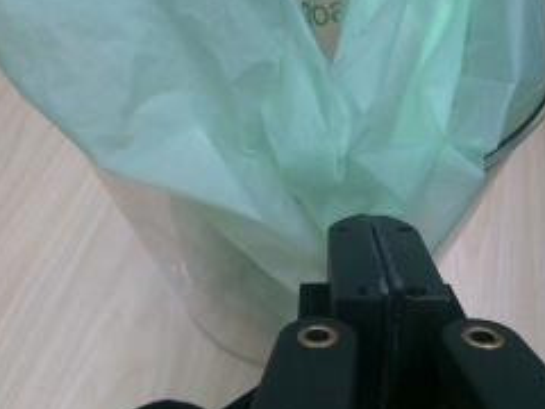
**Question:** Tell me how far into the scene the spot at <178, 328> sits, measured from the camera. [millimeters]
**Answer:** 264 mm

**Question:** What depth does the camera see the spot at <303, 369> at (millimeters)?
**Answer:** 65 mm

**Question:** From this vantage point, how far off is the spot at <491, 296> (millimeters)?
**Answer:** 259 mm

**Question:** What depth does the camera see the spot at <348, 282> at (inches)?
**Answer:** 3.3 in

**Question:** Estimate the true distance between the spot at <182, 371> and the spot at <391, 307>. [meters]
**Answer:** 0.193 m

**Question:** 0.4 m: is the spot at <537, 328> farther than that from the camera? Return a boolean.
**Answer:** false

